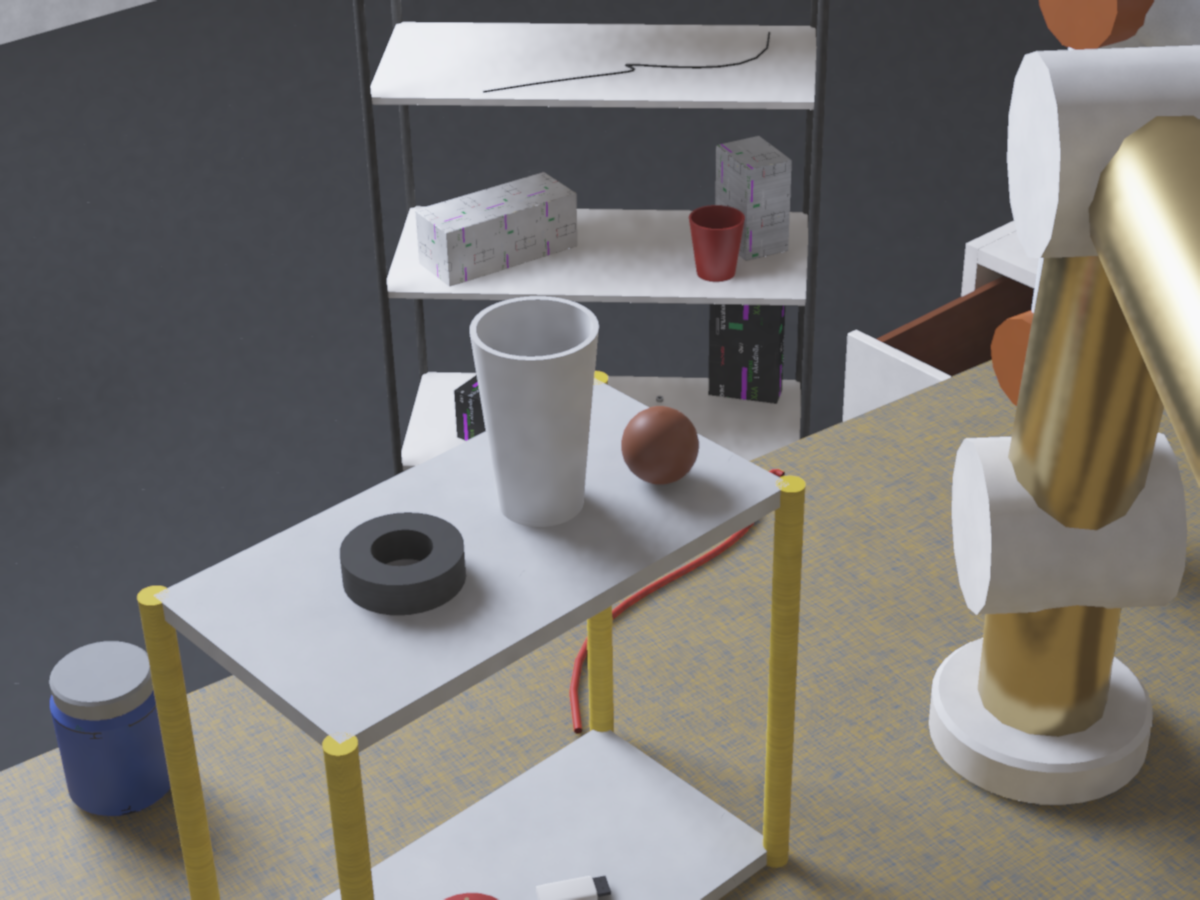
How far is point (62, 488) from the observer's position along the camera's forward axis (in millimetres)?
3025

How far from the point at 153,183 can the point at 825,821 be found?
9.543 ft

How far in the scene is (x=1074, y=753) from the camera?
1.284 m

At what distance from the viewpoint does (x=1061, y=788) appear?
50.50 inches

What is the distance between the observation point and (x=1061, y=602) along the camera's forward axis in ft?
4.042

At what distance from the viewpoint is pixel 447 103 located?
2.310m

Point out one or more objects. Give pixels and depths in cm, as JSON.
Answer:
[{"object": "cup", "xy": [537, 403], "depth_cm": 102.6}]

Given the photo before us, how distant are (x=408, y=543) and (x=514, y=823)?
296 millimetres

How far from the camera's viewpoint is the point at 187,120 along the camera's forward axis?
13.650ft

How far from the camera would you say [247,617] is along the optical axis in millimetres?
1015

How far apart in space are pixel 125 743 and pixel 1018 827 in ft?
1.852

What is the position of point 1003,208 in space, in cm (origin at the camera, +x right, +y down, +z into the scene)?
(74.9, -44.8, 375.6)

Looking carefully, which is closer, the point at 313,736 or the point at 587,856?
the point at 313,736

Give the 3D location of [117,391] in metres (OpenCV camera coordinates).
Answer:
(-0.777, -0.094, 3.258)

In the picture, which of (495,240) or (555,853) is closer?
(555,853)

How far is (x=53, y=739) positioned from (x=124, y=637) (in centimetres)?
21.1

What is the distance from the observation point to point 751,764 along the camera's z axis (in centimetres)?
133.3
